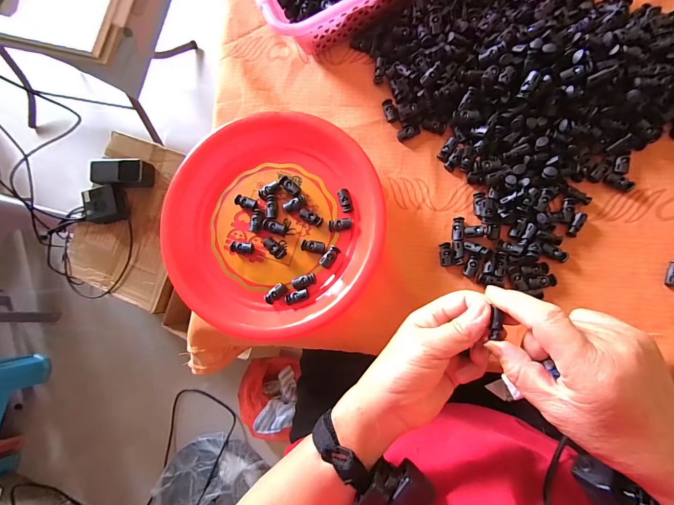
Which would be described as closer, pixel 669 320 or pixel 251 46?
pixel 669 320

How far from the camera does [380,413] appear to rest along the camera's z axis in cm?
25.9

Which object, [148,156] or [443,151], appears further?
[148,156]

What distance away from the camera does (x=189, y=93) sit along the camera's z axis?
1084 millimetres

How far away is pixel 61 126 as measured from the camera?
122.1 cm

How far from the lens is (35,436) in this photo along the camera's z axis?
0.98 meters

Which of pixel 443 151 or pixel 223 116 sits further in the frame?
pixel 223 116

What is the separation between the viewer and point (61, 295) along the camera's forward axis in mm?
1006

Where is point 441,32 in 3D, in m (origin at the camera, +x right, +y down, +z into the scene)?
(0.118, -0.249, 0.383)

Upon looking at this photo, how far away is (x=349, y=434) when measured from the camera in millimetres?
265

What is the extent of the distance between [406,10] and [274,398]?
84.6cm

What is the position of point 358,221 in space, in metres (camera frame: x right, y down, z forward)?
(0.025, -0.036, 0.384)

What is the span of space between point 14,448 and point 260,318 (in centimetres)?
115.7

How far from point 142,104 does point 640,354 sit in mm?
1184

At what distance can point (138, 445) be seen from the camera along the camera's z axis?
3.559 ft

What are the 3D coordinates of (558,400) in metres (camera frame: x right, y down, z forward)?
(0.147, 0.098, 0.215)

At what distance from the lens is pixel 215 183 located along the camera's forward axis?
1.361 ft

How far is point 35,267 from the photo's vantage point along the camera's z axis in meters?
1.10

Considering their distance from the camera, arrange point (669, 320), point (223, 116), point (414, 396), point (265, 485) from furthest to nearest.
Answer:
point (223, 116)
point (669, 320)
point (265, 485)
point (414, 396)

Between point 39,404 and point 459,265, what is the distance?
51.04 inches

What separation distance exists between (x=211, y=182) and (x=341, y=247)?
0.18 metres

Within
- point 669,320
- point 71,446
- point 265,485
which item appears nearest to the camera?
point 265,485

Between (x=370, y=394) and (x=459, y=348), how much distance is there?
0.08m
